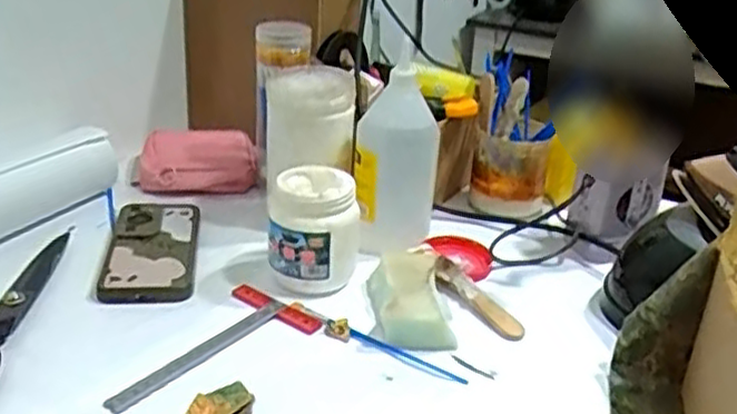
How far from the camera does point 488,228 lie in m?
0.805

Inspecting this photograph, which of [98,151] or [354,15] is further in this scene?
[354,15]

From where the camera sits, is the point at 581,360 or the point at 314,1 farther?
the point at 314,1

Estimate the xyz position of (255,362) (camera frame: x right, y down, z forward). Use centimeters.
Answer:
(-8.4, 11.6, 57.7)

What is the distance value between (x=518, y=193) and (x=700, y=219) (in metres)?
0.236

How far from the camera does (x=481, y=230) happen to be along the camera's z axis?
78.8 cm

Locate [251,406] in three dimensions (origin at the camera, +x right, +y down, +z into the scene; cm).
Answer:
(-8.1, 13.7, 53.0)

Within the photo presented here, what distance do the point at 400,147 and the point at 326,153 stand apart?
7.2cm

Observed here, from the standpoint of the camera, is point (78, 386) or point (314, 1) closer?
point (78, 386)

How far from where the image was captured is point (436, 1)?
64.08 inches

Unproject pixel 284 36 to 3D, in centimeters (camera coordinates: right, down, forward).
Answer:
(-8.6, -17.4, 78.7)

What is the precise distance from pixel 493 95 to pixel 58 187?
458 millimetres

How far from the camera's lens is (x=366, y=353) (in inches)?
23.54

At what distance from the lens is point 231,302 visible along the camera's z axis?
650 millimetres

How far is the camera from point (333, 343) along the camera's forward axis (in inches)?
23.73

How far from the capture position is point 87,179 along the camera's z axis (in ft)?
2.621

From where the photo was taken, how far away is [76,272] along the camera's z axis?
26.37 inches

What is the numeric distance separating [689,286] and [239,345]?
0.335 m

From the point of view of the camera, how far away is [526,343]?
61.5 cm

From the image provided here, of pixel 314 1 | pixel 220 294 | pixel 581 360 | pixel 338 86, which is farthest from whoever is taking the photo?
pixel 314 1

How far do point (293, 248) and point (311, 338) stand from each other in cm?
7.8

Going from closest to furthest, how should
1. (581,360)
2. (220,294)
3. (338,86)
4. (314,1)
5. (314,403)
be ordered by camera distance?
1. (314,403)
2. (581,360)
3. (220,294)
4. (338,86)
5. (314,1)

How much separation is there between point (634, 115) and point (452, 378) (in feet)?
1.068
